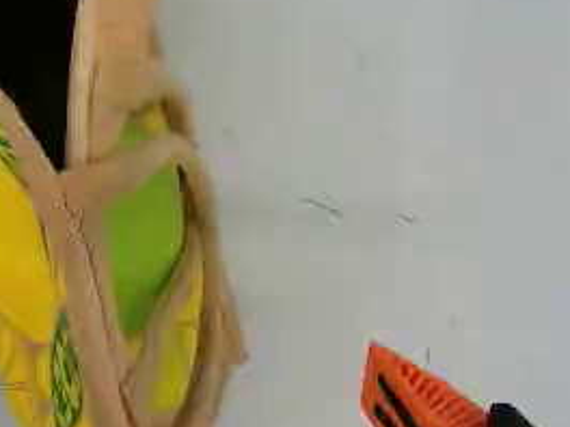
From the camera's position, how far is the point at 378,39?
1.723ft

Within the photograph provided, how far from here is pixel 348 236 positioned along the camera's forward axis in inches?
21.64

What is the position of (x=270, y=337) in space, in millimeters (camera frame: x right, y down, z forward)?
(-16, 131, 542)

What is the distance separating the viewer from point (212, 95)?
19.02 inches

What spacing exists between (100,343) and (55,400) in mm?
175

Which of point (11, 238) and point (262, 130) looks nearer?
point (11, 238)

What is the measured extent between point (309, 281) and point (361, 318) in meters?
0.072

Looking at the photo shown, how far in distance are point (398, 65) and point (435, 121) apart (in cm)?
6.7

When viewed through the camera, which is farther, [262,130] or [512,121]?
[512,121]

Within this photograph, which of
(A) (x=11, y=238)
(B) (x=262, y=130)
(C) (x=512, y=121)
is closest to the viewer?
(A) (x=11, y=238)

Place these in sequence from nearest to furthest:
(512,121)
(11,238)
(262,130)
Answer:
1. (11,238)
2. (262,130)
3. (512,121)

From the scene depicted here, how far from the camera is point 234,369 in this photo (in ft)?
1.749

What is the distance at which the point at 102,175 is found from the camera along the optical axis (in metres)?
0.201

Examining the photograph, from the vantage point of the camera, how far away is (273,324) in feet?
1.774

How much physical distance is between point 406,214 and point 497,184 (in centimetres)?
9.8

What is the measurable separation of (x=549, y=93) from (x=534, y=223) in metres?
0.130

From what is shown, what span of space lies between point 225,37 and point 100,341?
34.8 cm

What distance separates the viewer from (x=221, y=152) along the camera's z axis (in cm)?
49.4

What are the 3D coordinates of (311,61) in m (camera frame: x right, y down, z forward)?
(0.021, -0.140, 0.509)

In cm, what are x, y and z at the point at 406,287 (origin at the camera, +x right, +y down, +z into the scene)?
(12.1, 8.0, 58.0)

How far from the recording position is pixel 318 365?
564mm

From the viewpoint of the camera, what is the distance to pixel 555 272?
2.069ft

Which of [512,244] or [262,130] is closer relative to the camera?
[262,130]
